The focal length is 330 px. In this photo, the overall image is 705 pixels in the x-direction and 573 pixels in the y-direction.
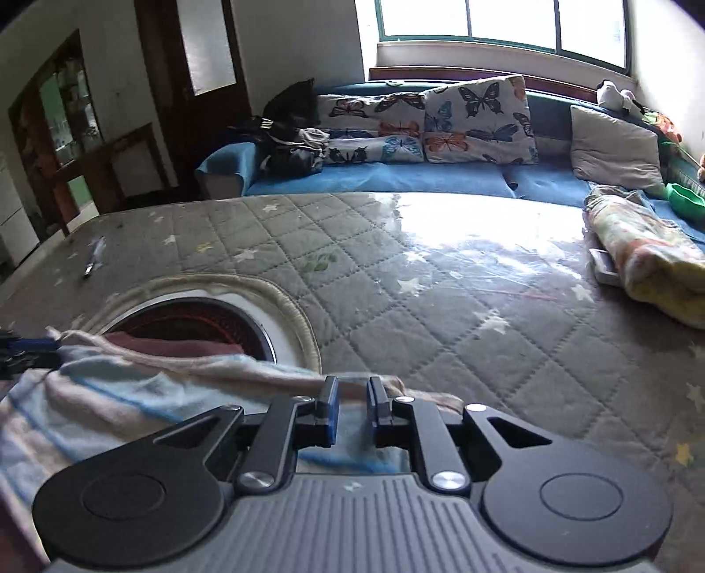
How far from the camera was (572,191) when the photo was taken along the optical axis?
3.912 ft

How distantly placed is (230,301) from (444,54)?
105.34 inches

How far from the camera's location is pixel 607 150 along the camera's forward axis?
49.42 inches

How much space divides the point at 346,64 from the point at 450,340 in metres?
2.127

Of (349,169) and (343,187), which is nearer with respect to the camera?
(343,187)

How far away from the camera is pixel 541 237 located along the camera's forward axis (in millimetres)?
328

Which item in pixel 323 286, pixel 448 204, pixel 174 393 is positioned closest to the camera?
pixel 174 393

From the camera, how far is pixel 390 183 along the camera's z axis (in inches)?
51.68

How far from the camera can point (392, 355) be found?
0.769 feet

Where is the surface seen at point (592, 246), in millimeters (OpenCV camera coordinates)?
(282, -70, 306)

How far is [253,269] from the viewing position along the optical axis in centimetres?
33.6

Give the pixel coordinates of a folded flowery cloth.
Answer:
(647, 260)

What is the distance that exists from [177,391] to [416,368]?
0.519 feet

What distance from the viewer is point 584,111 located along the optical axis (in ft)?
4.078

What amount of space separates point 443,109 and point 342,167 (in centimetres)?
64.5

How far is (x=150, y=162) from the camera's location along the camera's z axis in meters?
2.392

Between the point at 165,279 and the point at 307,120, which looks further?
the point at 307,120

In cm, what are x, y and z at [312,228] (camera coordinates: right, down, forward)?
(-4.9, -9.4, 38.7)

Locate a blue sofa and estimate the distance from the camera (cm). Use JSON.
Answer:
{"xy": [396, 180], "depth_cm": 132.6}
